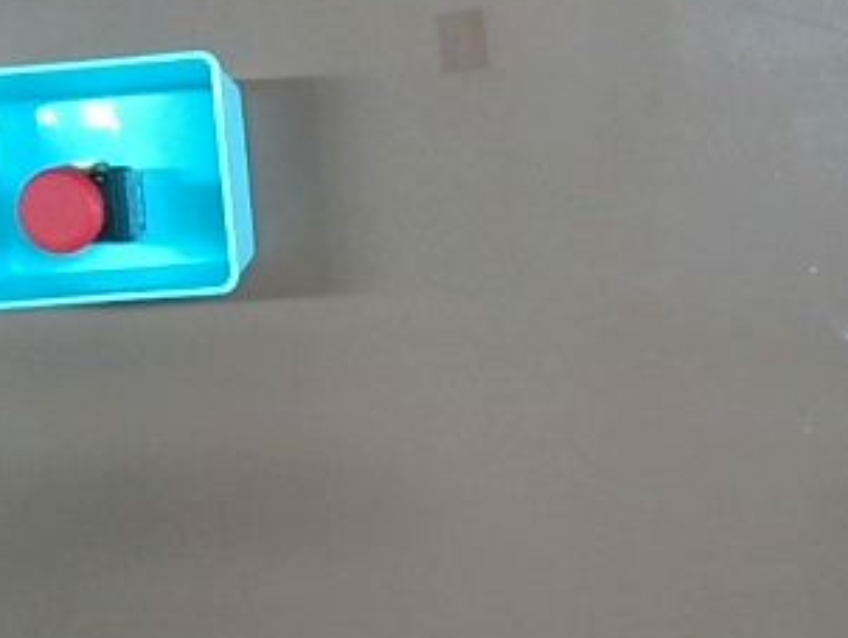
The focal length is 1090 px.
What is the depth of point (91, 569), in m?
0.580
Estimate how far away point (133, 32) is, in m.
0.547
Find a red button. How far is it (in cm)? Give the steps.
Position in the image: (60, 203)
Edge pixels: (30, 179), (92, 241)
Size in pixels = sqrt((92 - 30)^2 + (241 - 179)^2) = 88 px
Real size: about 3.8 cm
Distance from the camera = focal length * real size / size in pixels = 1090 * 3.8 / 88 = 47.1 cm
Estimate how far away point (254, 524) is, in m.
0.574
